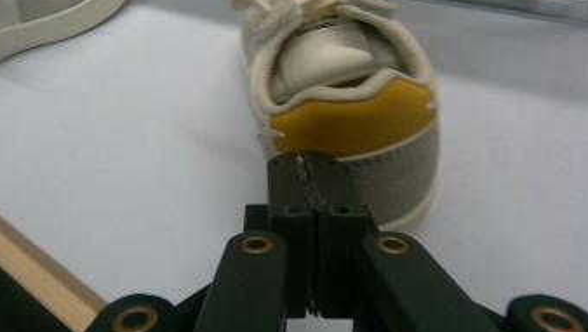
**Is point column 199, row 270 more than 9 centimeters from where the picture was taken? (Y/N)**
Y

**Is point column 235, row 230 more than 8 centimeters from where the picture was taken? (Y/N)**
Y

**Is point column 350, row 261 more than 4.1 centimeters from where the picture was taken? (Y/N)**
Y

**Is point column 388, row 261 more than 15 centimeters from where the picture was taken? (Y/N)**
N

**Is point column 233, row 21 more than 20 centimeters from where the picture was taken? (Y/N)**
Y

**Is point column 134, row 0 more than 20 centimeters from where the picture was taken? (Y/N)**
Y

